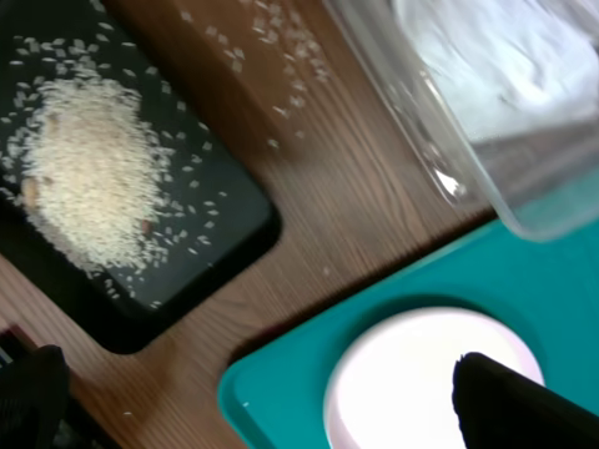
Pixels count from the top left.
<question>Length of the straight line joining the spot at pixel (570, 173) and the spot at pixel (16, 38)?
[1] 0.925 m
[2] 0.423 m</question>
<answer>2</answer>
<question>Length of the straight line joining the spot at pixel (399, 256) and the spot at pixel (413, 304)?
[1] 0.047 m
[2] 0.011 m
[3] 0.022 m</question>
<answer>1</answer>
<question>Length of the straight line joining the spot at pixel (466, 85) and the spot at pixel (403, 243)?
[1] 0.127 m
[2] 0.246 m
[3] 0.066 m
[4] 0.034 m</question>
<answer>1</answer>
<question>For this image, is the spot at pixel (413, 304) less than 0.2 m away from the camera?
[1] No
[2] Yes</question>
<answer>1</answer>
